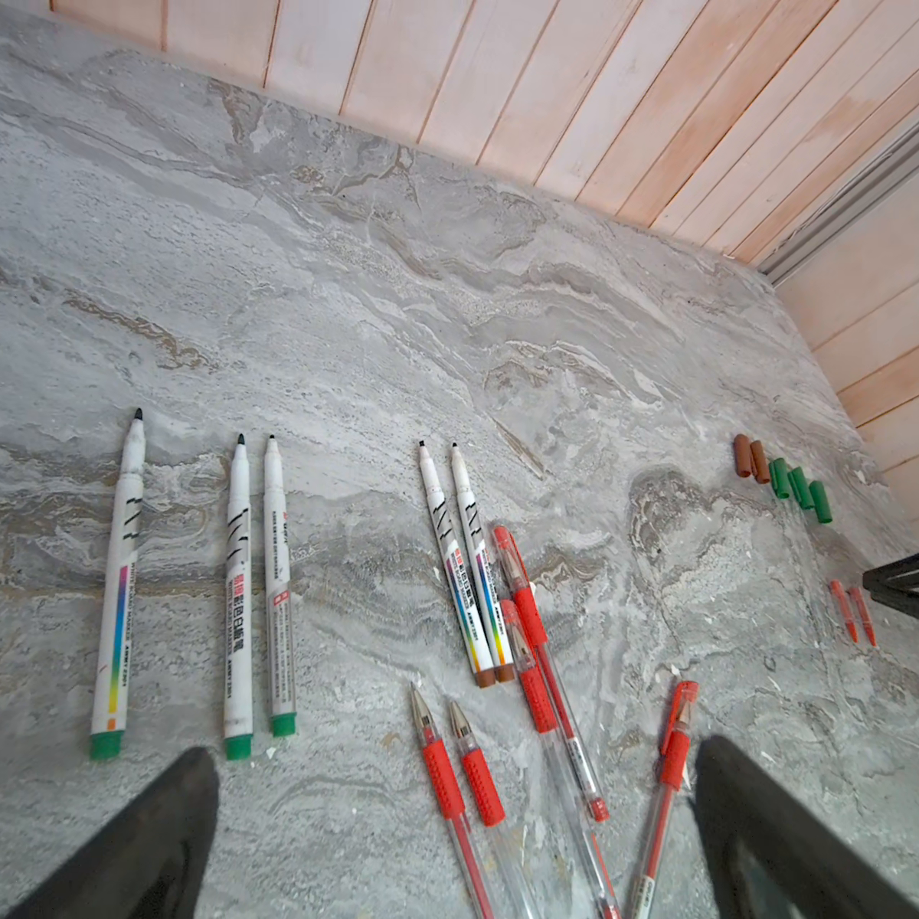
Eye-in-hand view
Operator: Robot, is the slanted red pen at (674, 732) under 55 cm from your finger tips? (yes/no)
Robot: yes
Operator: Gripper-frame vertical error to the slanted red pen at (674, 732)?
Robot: 17.4 cm down
